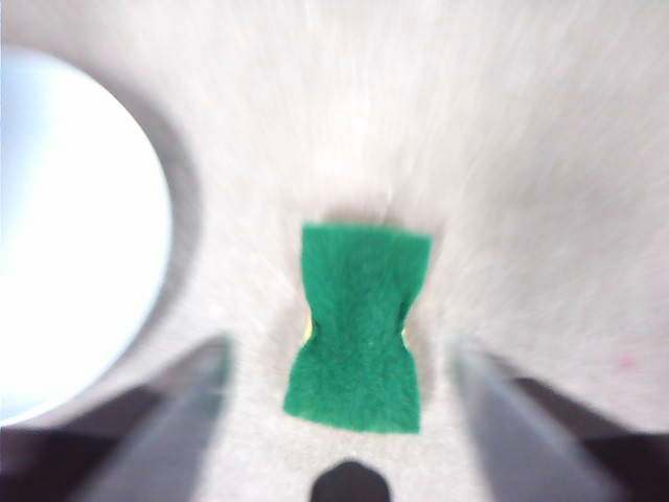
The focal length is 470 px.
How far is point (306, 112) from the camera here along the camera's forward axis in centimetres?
28.3

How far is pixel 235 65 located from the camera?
28.7 cm

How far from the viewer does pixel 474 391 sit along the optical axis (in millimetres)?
114

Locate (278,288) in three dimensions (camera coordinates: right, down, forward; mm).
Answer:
(-36, 22, 266)

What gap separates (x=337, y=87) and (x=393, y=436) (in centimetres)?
23.8

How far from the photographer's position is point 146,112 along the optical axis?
28.3 cm

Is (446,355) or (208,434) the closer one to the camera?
(208,434)

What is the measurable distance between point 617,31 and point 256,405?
315mm

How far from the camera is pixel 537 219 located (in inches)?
10.62

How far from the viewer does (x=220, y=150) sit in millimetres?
279

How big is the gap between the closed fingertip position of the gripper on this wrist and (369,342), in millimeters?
113

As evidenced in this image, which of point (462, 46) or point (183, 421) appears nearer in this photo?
point (183, 421)

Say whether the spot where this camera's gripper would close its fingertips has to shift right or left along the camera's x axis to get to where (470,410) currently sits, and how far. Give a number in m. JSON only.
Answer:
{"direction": "right", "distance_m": 0.030}

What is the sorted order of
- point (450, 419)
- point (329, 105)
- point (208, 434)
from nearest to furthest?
point (208, 434) → point (450, 419) → point (329, 105)

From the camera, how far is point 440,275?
0.872 ft

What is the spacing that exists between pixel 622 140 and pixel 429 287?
0.14 m

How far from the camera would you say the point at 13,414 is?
0.784ft

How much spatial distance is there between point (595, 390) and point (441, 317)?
89 millimetres

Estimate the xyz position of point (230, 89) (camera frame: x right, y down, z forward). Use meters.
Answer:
(-0.068, -0.097, 0.285)

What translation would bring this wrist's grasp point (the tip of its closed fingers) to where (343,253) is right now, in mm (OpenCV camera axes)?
(0, -24, 115)

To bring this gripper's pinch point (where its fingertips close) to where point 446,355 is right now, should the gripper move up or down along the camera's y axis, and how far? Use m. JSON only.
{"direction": "down", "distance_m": 0.032}

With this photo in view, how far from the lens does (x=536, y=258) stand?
26.6 cm

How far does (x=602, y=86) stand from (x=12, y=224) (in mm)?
354

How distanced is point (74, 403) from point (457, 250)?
22.7 centimetres

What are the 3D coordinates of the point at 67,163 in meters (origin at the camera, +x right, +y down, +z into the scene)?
(-0.160, -0.050, 0.275)

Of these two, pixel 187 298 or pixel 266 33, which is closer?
pixel 187 298

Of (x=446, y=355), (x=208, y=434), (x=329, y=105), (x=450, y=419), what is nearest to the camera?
(x=208, y=434)
